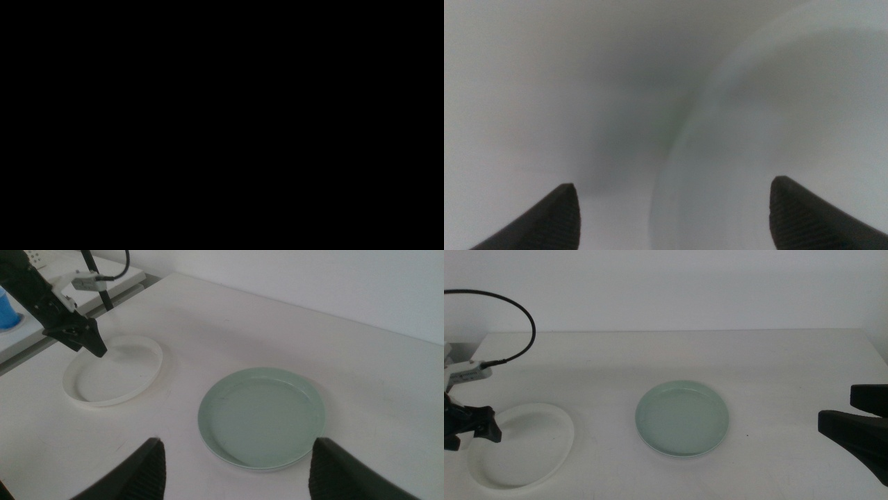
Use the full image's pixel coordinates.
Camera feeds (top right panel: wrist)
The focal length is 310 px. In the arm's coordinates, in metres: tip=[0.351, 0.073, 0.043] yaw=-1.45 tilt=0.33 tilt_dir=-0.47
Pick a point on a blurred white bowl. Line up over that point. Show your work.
Blurred white bowl: at (791, 104)
Going straight down, the gripper lands at: (668, 193)
Gap right in the image ≈ 0.058 m
Gap up in the image ≈ 0.035 m
Image right, in the arm's axes = (cos(yaw), sin(yaw)) = (cos(-1.45), sin(-1.45)) = (0.121, -0.993)
Image up, in the arm's axes = (-sin(yaw), cos(yaw)) = (0.993, 0.121)
Move = gap right · image right + gap up · image up = 0.058 · (0.121, -0.993) + 0.035 · (0.993, 0.121) = (0.042, -0.053) m
New position = tip + move = (0.351, 0.073) + (0.042, -0.053) = (0.393, 0.020) m
Length of the move = √(0.042² + (-0.053)²) = 0.068 m
Already lined up (within 0.02 m)? 0.068 ≥ 0.02, so no
